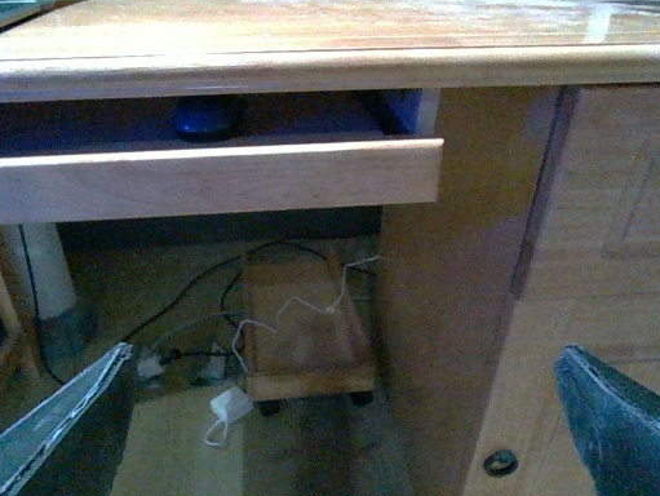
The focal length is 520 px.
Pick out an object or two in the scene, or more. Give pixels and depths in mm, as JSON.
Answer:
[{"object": "cupboard door", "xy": [608, 256], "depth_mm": 466}]

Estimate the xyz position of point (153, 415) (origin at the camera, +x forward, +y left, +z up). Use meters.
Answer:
(1.004, 0.353, -0.334)

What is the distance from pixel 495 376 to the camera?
53.6cm

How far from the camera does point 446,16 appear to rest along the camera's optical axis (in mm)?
496

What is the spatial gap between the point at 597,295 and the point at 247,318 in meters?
0.802

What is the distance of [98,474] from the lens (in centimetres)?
8.2

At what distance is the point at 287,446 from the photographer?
95.1 centimetres

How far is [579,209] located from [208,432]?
790 mm

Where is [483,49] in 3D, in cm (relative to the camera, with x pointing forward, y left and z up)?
(35.4, -10.4, 13.5)

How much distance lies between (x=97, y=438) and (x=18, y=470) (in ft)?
0.059

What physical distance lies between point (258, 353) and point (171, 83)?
0.797 metres

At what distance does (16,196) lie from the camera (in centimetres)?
33.2

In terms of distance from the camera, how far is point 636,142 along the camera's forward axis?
409 mm

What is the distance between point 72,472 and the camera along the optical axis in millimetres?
75

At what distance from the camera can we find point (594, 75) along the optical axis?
36.8 centimetres

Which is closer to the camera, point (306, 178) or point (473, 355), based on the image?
point (306, 178)

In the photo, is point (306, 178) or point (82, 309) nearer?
point (306, 178)

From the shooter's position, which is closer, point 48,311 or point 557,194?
point 557,194
